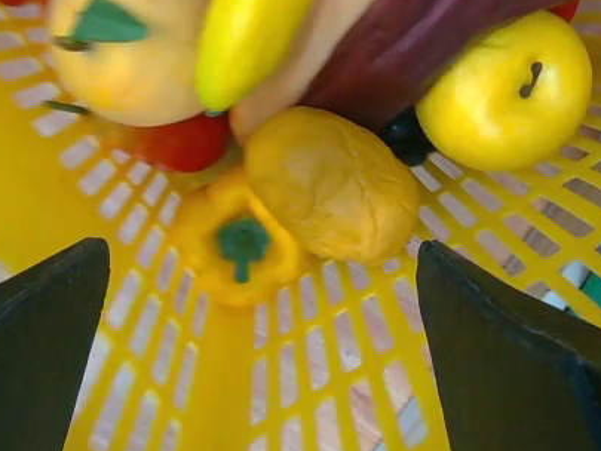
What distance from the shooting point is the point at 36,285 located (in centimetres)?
10.8

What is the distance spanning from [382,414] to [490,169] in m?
0.127

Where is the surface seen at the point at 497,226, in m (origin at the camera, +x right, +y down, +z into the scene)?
(0.089, 0.000, 0.264)

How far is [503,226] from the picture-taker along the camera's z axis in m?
0.261

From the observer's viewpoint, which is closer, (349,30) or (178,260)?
(349,30)

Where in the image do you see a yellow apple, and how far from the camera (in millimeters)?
(505, 94), 250 millimeters

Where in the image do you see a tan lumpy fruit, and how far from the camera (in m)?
(327,183), 0.250 m

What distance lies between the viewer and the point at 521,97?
25.4cm

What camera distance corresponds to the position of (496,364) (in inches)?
3.88

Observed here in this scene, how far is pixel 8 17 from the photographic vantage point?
0.267 m

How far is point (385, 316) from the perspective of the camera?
0.854ft

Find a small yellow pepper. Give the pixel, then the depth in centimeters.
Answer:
(238, 249), 30.3 centimeters

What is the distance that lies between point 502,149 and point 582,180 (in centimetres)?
3.7

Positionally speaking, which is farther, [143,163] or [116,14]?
[143,163]

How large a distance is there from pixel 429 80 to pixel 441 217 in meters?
0.074

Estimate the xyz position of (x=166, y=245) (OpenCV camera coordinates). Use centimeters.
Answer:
(-7.1, 1.0, 30.5)

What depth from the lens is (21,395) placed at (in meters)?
0.104

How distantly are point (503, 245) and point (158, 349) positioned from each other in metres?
0.156

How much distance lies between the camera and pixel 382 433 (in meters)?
0.207

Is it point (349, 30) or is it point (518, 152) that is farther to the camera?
point (518, 152)
